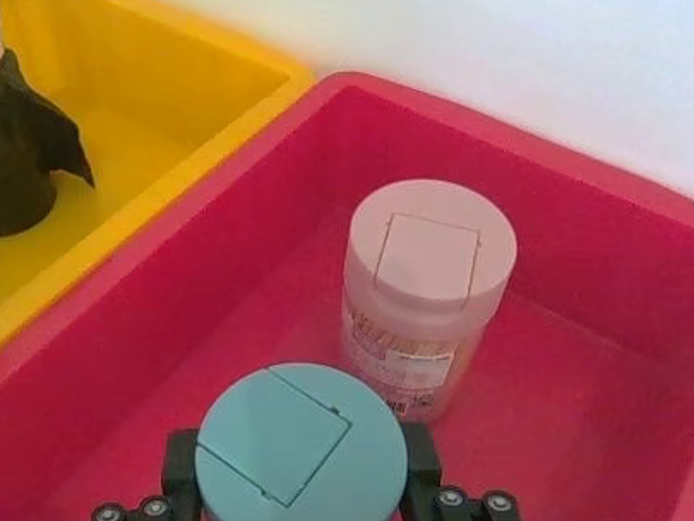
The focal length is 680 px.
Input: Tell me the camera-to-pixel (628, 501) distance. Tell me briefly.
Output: I'd estimate 21.7 cm.
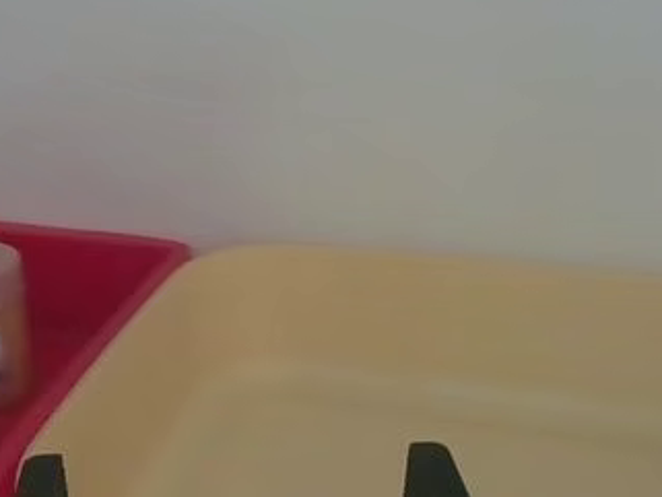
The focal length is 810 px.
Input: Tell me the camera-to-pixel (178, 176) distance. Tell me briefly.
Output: I'd estimate 46.2 cm.
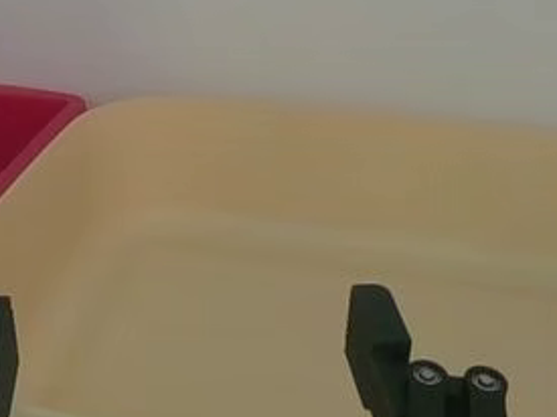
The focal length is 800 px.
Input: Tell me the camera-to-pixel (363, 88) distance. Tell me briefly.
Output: I'd estimate 44.1 cm.
